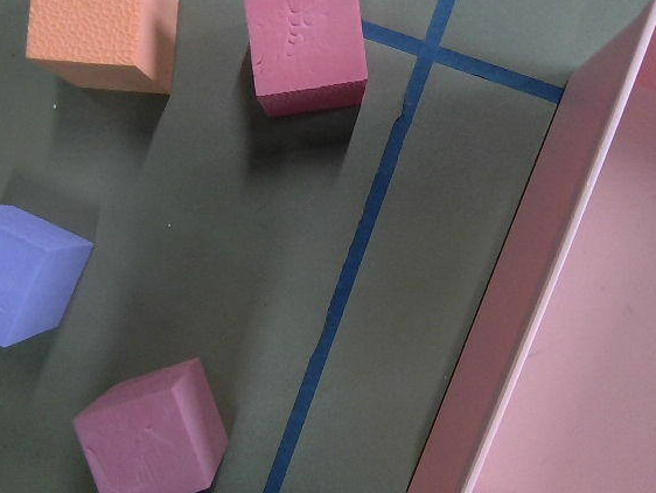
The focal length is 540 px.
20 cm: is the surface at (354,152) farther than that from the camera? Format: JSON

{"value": true}

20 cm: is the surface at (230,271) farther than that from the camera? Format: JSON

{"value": true}

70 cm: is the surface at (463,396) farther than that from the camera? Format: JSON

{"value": false}

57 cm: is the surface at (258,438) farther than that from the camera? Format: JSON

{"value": false}

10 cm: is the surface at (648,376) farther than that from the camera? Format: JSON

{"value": true}

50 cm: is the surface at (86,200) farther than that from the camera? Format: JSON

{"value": false}

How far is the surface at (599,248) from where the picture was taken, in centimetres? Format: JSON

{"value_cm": 34.2}

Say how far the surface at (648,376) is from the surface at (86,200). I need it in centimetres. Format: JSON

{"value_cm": 37.4}

